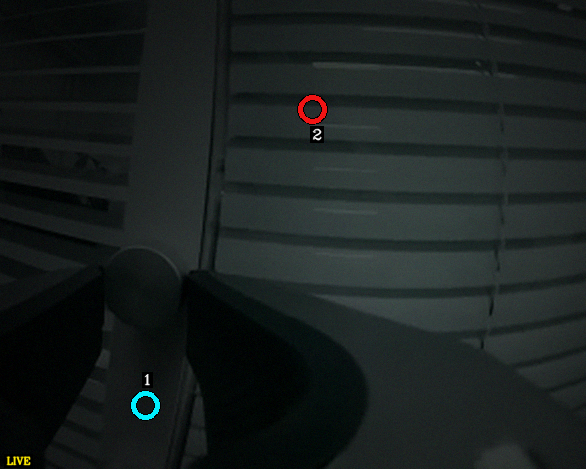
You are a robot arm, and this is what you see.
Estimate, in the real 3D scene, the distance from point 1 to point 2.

6.4 inches

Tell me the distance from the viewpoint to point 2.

5.7 inches

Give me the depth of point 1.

5.4 inches

